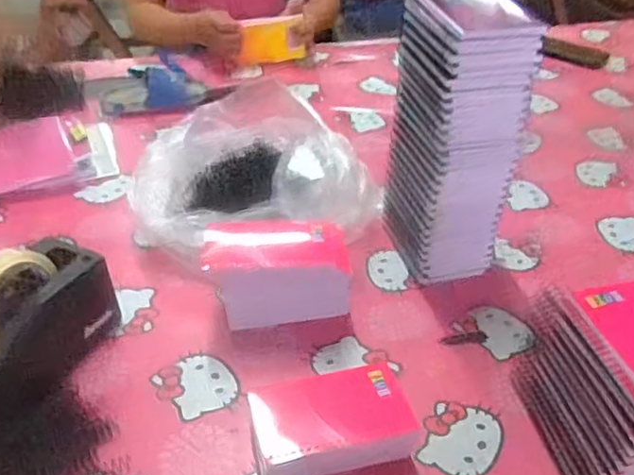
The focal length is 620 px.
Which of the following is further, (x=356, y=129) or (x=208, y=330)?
(x=356, y=129)

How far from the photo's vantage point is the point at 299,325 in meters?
0.682

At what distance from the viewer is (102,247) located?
78.9 cm

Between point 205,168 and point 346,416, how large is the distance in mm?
405

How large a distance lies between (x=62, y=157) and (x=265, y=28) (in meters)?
0.508

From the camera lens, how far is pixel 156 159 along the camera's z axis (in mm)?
790

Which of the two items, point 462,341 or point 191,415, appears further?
point 462,341

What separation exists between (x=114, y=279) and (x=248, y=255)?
7.86 inches

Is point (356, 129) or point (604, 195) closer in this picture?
point (604, 195)

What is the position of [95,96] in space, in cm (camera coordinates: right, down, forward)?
(-38.5, -24.0, 112.5)

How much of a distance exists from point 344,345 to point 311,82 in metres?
0.682

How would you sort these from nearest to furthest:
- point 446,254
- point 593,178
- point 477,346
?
point 477,346 → point 446,254 → point 593,178

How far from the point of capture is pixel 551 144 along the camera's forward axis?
103.3 centimetres

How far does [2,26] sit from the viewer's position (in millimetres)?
2420

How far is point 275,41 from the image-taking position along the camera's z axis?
1.260 meters

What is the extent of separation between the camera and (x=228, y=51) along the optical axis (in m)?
1.258

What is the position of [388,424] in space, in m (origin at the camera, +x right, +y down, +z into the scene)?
(0.065, 0.171, 0.543)

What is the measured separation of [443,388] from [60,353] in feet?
1.242

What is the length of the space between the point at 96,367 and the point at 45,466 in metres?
0.120

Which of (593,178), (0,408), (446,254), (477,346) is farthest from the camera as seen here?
(593,178)

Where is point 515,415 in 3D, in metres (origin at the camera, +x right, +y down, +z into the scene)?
(0.192, 0.172, 0.573)

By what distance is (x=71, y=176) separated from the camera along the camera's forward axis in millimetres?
918

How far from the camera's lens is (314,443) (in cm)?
54.6
